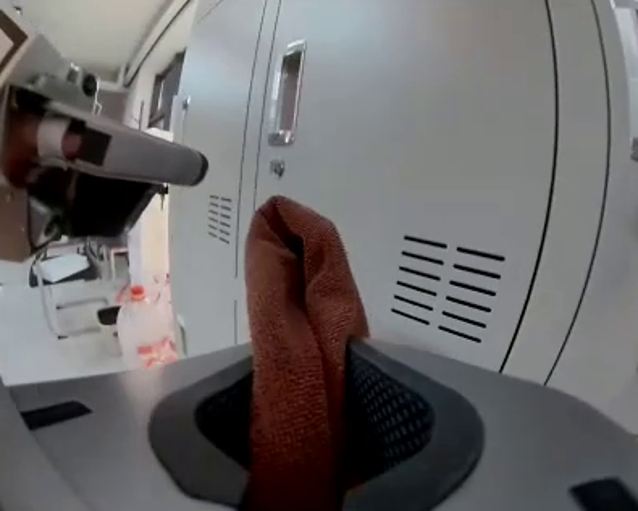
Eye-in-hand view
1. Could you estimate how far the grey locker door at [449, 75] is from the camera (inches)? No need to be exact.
About 5 inches
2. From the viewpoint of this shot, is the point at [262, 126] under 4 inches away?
No
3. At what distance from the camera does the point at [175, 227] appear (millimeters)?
About 448 millimeters
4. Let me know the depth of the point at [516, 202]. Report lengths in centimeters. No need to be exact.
About 12 centimeters
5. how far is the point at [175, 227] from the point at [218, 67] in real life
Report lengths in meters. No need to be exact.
About 0.31 meters
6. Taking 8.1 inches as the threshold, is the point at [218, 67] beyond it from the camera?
Yes
